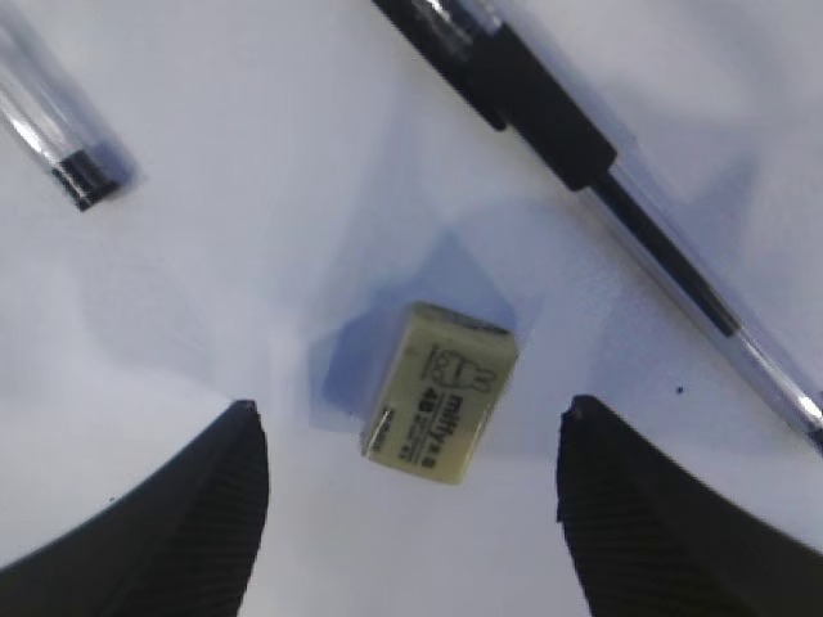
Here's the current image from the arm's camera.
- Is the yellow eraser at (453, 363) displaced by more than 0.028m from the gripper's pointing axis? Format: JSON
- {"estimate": false}
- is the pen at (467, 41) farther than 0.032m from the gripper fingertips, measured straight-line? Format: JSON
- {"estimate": true}
